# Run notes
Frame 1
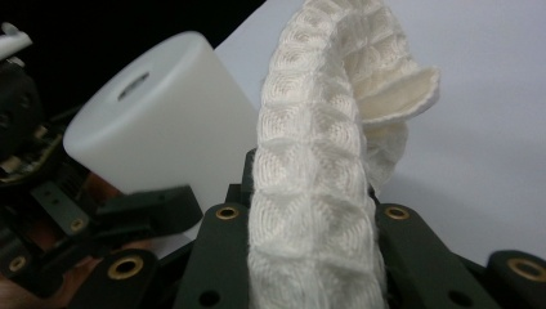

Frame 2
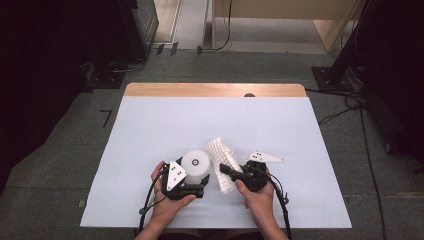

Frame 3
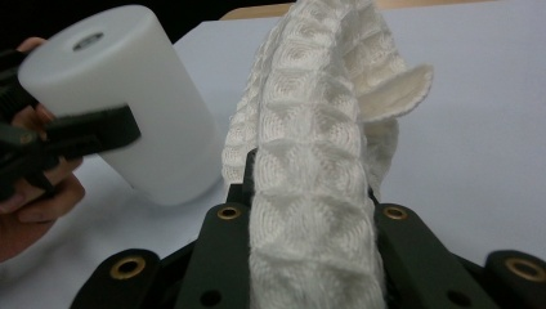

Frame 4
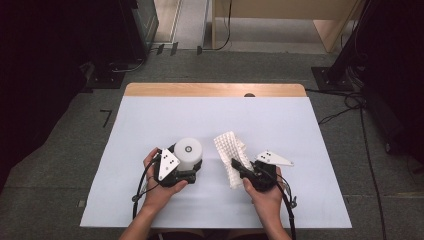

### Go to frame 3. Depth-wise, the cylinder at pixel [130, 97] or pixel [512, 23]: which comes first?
cylinder at pixel [130, 97]

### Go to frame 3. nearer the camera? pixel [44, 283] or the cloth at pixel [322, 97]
cloth at pixel [322, 97]

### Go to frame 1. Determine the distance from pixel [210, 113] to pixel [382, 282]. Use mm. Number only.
107

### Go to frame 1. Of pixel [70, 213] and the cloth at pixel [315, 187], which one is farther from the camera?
pixel [70, 213]

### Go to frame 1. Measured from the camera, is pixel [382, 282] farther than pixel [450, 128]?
No.

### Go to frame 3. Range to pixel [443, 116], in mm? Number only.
215

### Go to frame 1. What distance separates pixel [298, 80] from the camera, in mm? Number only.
76

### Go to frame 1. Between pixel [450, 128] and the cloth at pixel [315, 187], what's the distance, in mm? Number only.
153

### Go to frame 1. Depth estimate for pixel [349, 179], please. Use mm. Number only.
66

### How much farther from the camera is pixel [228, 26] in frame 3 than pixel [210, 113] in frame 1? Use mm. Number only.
370

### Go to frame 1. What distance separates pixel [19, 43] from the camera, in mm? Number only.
141

